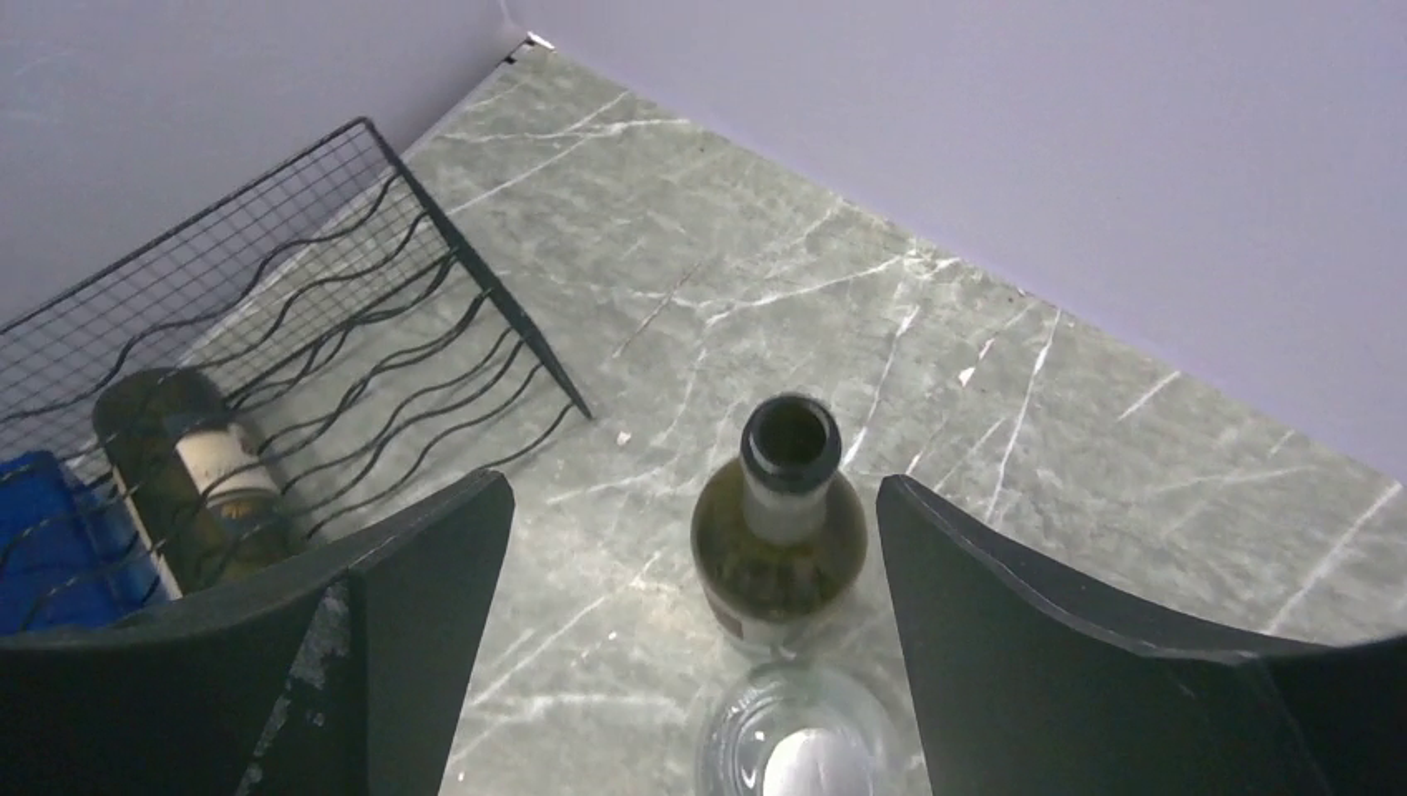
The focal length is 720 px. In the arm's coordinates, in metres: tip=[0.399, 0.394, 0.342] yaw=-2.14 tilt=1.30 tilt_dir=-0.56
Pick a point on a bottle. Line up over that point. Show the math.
Bottle: at (173, 440)
Where the gripper would land: (725, 601)
Gap right in the picture ≈ -0.347 m
Gap up in the picture ≈ 0.113 m
Picture right, in the arm's axes = (cos(yaw), sin(yaw)) = (cos(-2.14), sin(-2.14)) = (-0.539, -0.842)
Picture up, in the arm's axes = (-sin(yaw), cos(yaw)) = (0.842, -0.539)
Move = gap right × picture right + gap up × picture up = -0.347 × (-0.539, -0.842) + 0.113 × (0.842, -0.539) = (0.282, 0.231) m
New position = tip + move = (0.399, 0.394) + (0.282, 0.231) = (0.681, 0.625) m
Distance to move = √(0.282² + 0.231²) = 0.365 m
Lined up to begin with (within 0.02 m)? 0.365 ≥ 0.02, so no
